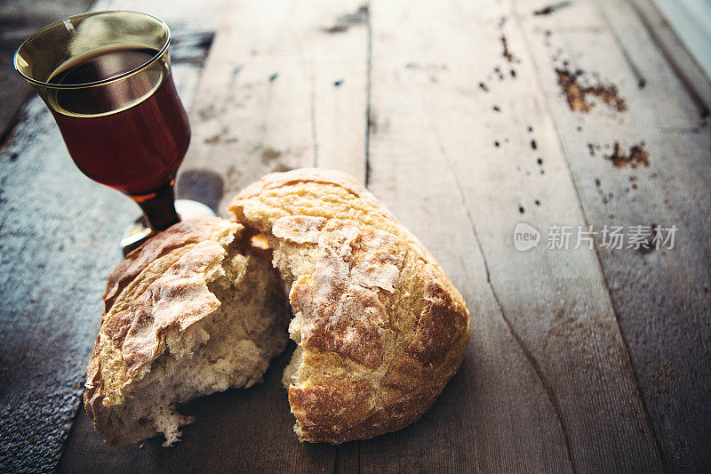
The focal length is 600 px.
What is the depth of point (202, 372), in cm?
32.1
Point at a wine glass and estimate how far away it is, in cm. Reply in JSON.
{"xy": [115, 107], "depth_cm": 30.3}
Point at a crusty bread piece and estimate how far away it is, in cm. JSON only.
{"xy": [355, 305], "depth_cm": 29.1}
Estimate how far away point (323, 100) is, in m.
0.492
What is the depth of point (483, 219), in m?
0.421
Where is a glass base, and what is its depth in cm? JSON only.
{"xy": [147, 232], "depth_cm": 40.7}
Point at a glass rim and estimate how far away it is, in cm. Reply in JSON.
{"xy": [101, 81], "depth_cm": 28.6}
